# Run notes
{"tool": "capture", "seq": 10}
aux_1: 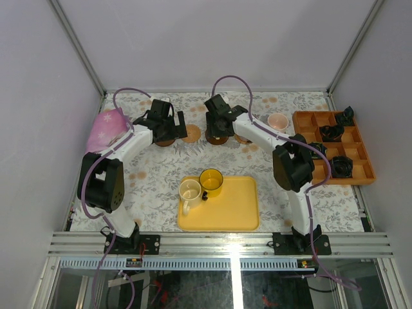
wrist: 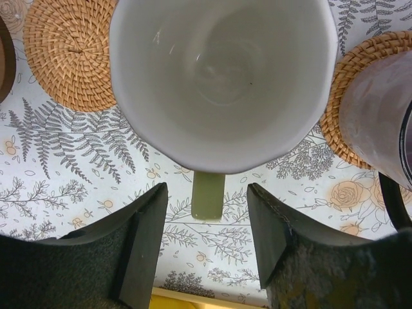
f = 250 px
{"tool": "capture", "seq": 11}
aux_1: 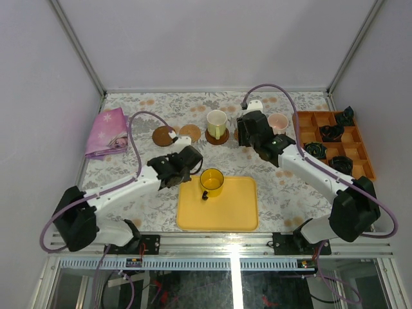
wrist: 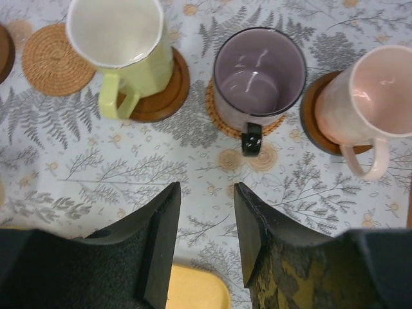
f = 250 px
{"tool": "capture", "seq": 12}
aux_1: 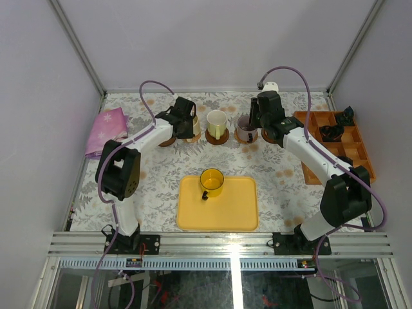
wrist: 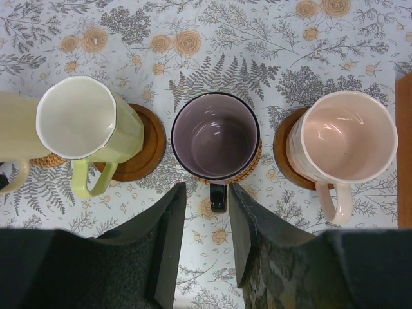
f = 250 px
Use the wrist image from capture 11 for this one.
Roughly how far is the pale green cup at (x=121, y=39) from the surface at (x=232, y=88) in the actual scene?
14.0 centimetres
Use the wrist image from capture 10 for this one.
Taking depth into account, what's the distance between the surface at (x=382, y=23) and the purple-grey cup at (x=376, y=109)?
9.2 centimetres
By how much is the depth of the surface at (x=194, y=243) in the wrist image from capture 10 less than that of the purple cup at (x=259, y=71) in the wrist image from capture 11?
5.7 centimetres
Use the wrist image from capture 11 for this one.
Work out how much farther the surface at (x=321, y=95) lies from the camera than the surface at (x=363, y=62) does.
5.0 centimetres
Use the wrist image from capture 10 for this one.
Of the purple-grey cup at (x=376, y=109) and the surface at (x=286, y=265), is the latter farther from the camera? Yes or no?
no
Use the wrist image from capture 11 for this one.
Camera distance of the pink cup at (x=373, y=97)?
30.3 centimetres
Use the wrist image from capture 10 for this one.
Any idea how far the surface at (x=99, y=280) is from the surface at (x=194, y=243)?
20.0 centimetres
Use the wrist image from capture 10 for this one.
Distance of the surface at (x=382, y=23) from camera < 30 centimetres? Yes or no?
yes
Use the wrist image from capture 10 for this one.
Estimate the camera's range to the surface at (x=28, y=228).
26.4 centimetres
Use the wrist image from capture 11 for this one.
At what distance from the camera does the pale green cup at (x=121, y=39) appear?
28.1 centimetres
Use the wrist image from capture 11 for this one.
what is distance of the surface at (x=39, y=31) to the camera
33.2 centimetres
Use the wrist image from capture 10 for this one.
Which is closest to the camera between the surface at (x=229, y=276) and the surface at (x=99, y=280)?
the surface at (x=99, y=280)
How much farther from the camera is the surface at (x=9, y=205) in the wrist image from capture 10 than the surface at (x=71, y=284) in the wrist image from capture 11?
21.8 centimetres
